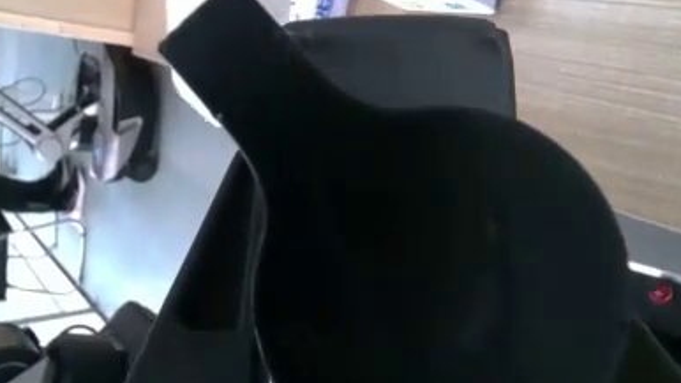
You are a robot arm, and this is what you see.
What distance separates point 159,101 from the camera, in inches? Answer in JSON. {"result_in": 94.5}
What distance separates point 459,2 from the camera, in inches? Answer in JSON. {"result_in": 16.7}
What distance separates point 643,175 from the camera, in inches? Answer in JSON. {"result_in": 14.6}
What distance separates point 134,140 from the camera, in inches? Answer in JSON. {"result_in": 88.9}
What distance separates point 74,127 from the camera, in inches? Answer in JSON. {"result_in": 92.3}
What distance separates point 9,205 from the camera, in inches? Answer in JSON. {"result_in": 110.2}
